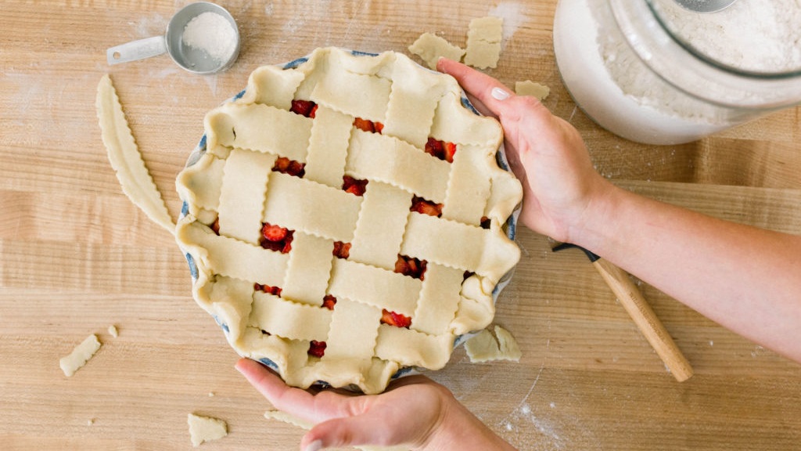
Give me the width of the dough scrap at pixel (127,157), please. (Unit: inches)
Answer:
Something like 1.0 in.
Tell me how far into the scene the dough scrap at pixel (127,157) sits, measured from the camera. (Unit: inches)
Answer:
Estimated at 23.9 in.
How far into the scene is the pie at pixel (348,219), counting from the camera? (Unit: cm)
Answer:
53.3 cm or so.
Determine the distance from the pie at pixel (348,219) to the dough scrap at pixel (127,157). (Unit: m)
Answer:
My estimate is 0.214 m.
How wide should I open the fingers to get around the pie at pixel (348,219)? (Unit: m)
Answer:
Close to 0.252 m.
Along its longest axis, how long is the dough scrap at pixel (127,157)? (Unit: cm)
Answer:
Roughly 14.4 cm at its longest.
